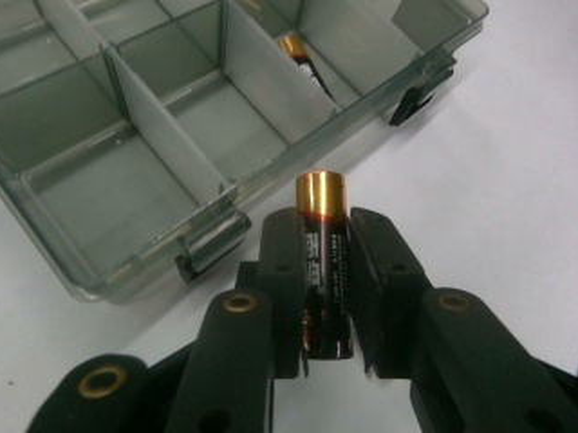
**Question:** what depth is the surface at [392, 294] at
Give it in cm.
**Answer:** 7.3 centimeters.

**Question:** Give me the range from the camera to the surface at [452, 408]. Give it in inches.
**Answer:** 2.4 inches.

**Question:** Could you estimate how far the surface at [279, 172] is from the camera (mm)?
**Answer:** 130 millimeters.

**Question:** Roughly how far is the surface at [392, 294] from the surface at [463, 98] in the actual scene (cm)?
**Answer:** 17.2 centimeters.

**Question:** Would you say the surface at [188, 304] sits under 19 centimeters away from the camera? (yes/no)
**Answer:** Yes.

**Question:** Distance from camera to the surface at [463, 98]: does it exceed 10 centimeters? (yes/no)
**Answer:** Yes.

